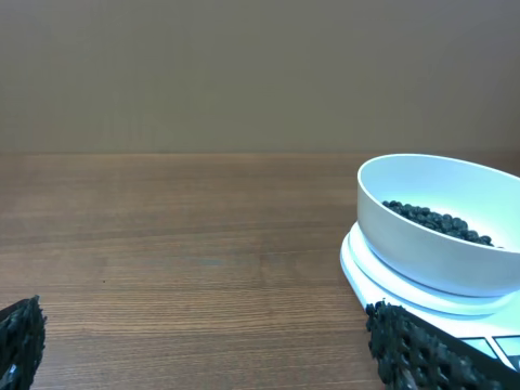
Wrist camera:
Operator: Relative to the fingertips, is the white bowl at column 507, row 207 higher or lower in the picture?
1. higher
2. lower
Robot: 1
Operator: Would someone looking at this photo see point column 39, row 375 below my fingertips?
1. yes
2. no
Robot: 1
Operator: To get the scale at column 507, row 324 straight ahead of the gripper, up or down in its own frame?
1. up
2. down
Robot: 2
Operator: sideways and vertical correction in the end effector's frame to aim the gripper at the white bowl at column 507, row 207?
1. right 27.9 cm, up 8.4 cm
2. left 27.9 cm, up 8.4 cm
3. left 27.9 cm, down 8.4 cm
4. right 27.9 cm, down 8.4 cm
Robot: 4
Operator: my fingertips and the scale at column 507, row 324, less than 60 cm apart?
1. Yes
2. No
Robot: 1
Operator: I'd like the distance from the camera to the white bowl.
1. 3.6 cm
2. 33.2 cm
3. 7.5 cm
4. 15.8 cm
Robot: 2
